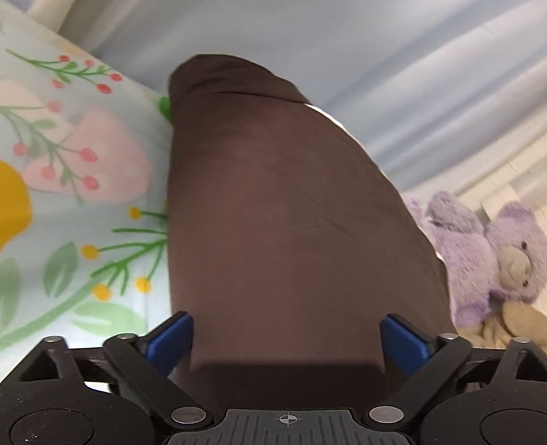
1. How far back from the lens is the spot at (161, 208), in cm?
I'd estimate 24.1 cm.
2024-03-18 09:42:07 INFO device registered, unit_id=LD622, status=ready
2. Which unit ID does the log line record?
LD622
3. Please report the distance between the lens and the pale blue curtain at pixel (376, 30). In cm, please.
The camera is 41.2 cm from the pale blue curtain at pixel (376, 30).
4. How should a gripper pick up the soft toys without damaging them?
Gently, with a light squeeze
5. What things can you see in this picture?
A dark brown cloth, a flower-patterned fabric, a pale curtain, purple stuffed toys and a black gripper.
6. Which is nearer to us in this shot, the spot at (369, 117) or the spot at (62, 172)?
Should be the spot at (62, 172).
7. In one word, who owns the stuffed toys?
Unknown
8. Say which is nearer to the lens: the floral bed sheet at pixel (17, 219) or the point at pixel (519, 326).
The floral bed sheet is in front.
